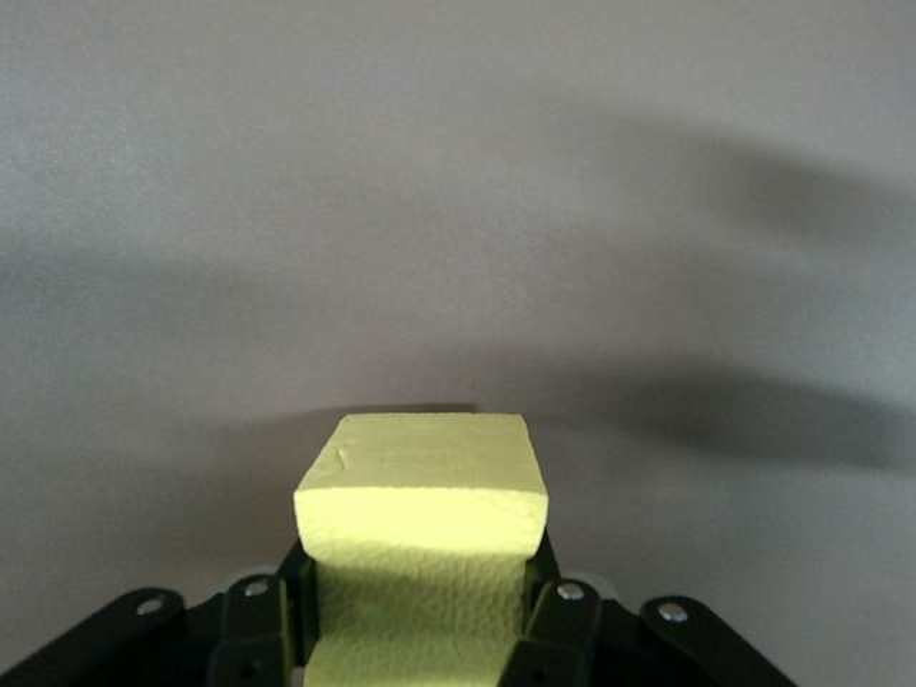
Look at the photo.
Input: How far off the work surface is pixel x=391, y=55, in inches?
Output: Around 0.0 inches.
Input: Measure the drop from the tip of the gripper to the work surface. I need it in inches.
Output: Around 1.7 inches.
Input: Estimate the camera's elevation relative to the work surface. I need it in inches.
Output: Around 7.8 inches.
